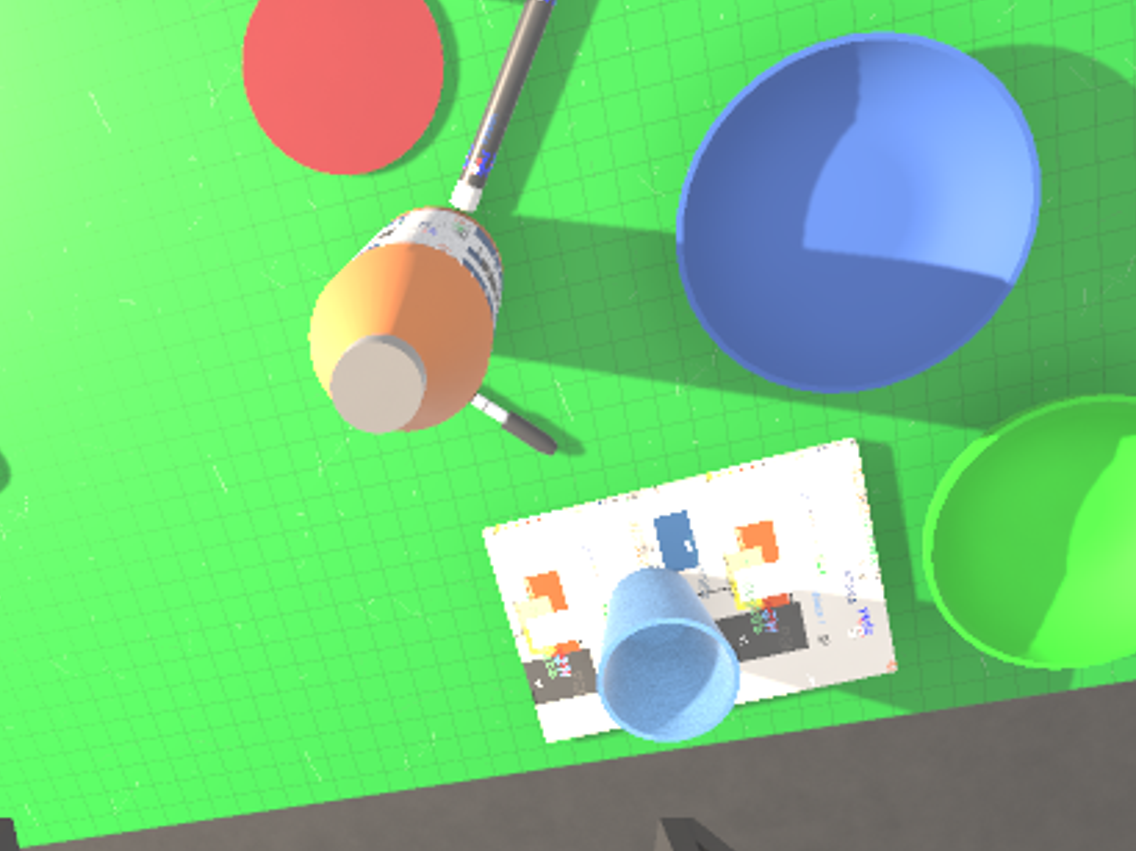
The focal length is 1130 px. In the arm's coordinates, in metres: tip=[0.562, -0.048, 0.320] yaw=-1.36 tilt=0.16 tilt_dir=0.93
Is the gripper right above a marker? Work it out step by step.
Marker: at (508, 87)
Where the gripper would land: (464, 362)
Gap right in the picture ≈ 0.008 m
Gap up in the picture ≈ 0.090 m
Picture right, in the arm's axes = (cos(yaw), sin(yaw)) = (cos(-1.36), sin(-1.36)) = (0.209, -0.978)
Picture up, in the arm's axes = (-sin(yaw), cos(yaw)) = (0.978, 0.209)
Move = gap right × picture right + gap up × picture up = 0.008 × (0.209, -0.978) + 0.090 × (0.978, 0.209) = (0.090, 0.011) m
Target = tip + move = (0.562, -0.048) + (0.090, 0.011) = (0.652, -0.037) m
Distance to move = √(0.090² + 0.011²) = 0.091 m
Lined up (within 0.02 m)? 0.091 ≥ 0.02, so no
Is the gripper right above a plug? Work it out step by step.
Plug: at (516, 425)
Where the gripper would land: (464, 362)
Gap right in the picture ≈ 0.018 m
Gap up in the picture ≈ -0.069 m
Picture right, in the arm's axes = (cos(yaw), sin(yaw)) = (cos(-1.36), sin(-1.36)) = (0.209, -0.978)
Picture up, in the arm's axes = (-sin(yaw), cos(yaw)) = (0.978, 0.209)
Move = gap right × picture right + gap up × picture up = 0.018 × (0.209, -0.978) + (-0.069) × (0.978, 0.209) = (-0.064, -0.032) m
Target = tip + move = (0.562, -0.048) + (-0.064, -0.032) = (0.498, -0.080) m
Distance to move = √((-0.064)² + (-0.032)²) = 0.072 m
Lined up (within 0.02 m)? 0.072 ≥ 0.02, so no
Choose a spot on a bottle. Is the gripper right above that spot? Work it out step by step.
Bottle: at (411, 311)
Where the gripper would land: (464, 362)
Gap right in the picture ≈ -0.018 m
Gap up in the picture ≈ 0.020 m
Picture right, in the arm's axes = (cos(yaw), sin(yaw)) = (cos(-1.36), sin(-1.36)) = (0.209, -0.978)
Picture up, in the arm's axes = (-sin(yaw), cos(yaw)) = (0.978, 0.209)
Move = gap right × picture right + gap up × picture up = -0.018 × (0.209, -0.978) + 0.020 × (0.978, 0.209) = (0.016, 0.022) m
Target = tip + move = (0.562, -0.048) + (0.016, 0.022) = (0.578, -0.026) m
Distance to move = √(0.016² + 0.022²) = 0.027 m
Lined up (within 0.02 m)? 0.027 ≥ 0.02, so no
